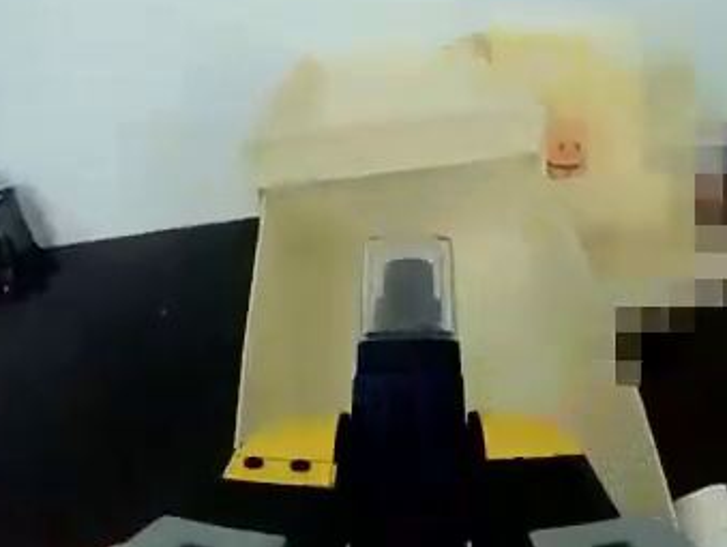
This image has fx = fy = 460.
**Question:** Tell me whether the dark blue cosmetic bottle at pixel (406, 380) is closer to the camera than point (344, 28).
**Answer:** yes

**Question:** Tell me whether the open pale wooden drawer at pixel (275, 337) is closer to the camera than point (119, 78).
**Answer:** yes

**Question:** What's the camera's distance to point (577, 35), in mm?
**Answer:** 269

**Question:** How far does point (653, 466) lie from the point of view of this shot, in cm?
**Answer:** 10.7

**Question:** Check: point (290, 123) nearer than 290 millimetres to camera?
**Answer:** yes

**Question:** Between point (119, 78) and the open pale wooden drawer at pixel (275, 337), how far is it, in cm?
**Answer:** 33.7

